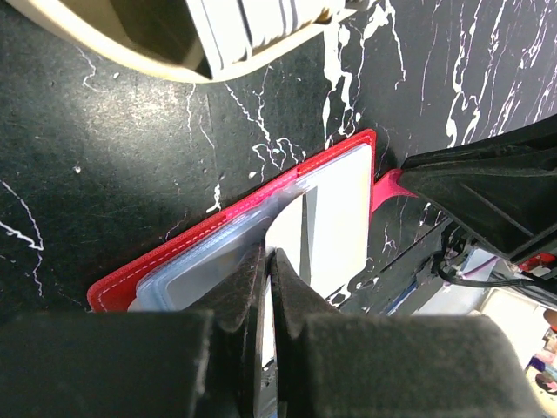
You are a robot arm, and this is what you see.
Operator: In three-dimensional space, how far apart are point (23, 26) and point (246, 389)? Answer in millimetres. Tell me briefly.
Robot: Point (23, 26) and point (246, 389) sit about 95 mm from each other.
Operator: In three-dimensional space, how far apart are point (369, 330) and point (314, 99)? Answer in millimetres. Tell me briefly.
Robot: Point (369, 330) and point (314, 99) sit about 136 mm from each other.
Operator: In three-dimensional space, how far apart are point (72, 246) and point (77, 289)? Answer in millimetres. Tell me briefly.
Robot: Point (72, 246) and point (77, 289) sit about 17 mm from each other.
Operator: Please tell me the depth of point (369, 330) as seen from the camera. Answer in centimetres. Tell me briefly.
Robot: From the lens, point (369, 330) is about 3.3 cm away.
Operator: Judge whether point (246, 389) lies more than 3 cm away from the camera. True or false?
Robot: true
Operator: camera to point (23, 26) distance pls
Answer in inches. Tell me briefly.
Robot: The distance between the lens and point (23, 26) is 3.1 in.
